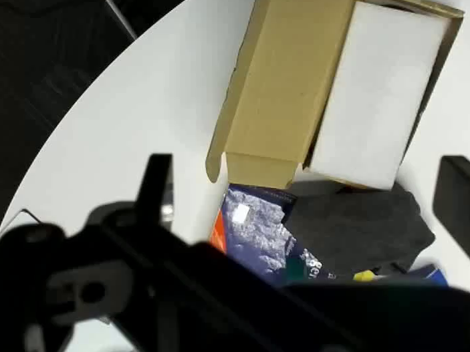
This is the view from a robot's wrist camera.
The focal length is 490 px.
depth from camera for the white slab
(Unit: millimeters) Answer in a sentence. The distance between the camera and the white slab comes out to 622 mm.
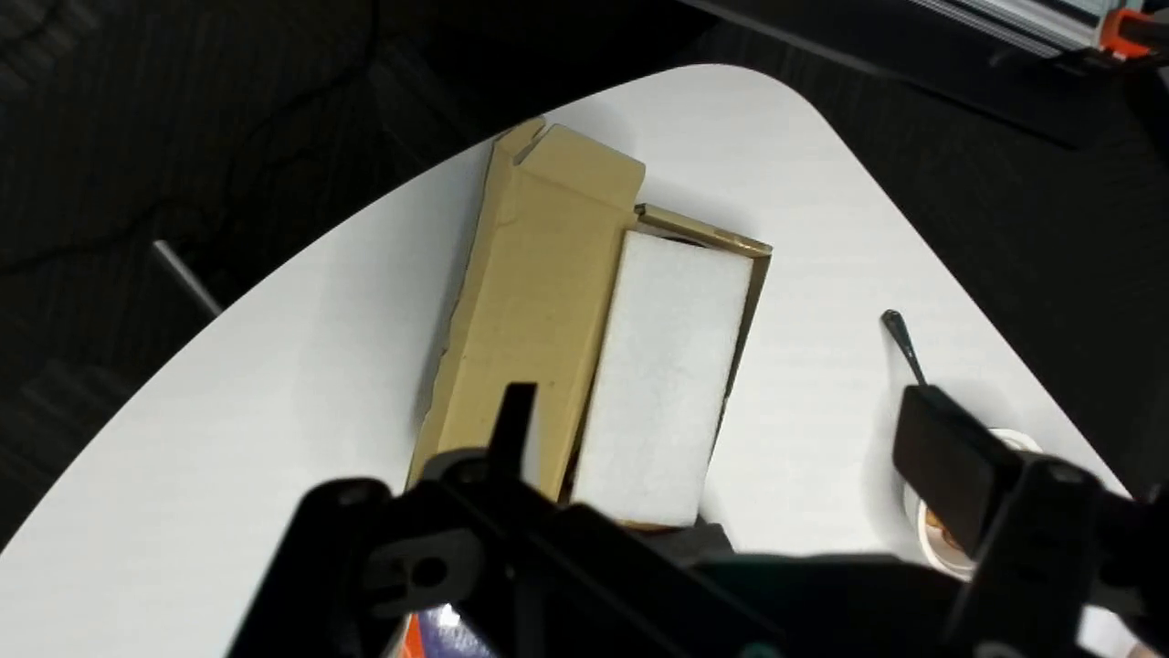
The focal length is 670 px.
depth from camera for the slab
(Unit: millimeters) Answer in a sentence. The distance between the camera and the slab comes out to 541 mm.
